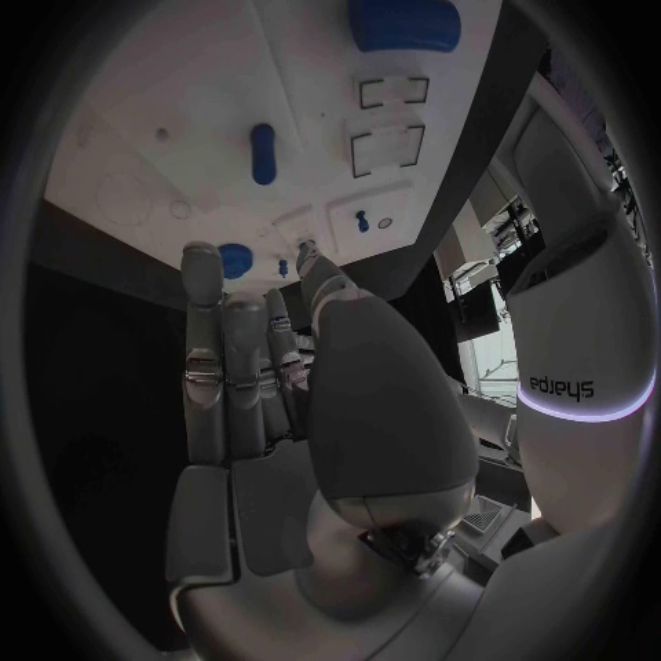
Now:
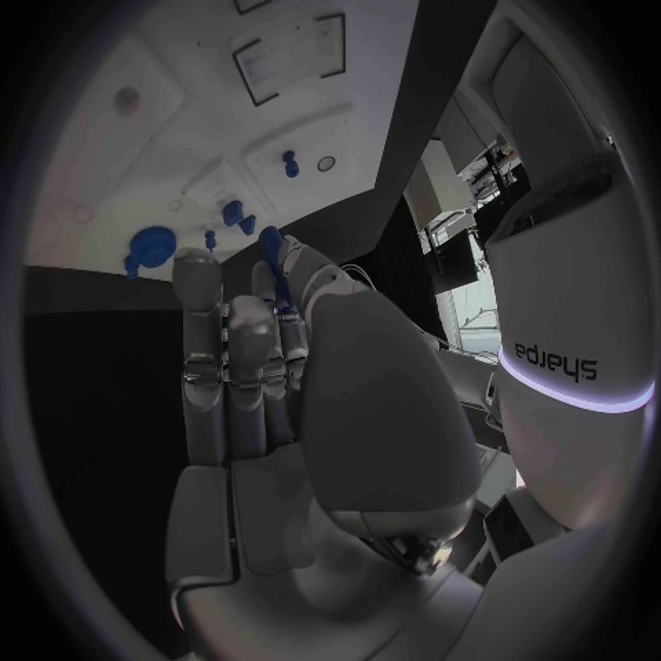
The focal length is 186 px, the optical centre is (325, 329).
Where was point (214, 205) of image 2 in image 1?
[294, 240]
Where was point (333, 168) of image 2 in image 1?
[389, 227]
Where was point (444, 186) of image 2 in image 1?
[468, 236]
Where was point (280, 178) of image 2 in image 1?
[349, 230]
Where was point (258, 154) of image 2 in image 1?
[339, 209]
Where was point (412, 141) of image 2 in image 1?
[449, 208]
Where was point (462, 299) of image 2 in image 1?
[483, 349]
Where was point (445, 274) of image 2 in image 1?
[467, 323]
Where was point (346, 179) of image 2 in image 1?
[395, 236]
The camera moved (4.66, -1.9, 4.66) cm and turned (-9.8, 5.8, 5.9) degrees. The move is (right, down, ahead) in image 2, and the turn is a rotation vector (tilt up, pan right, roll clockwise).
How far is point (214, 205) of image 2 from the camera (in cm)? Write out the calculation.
Match in image 1: (294, 240)
Lens distortion: too large to triangulate
Estimated depth ≈ 16.8 cm
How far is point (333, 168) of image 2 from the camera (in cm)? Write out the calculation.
Match in image 1: (389, 227)
Lens distortion: too large to triangulate
Estimated depth ≈ 19.8 cm
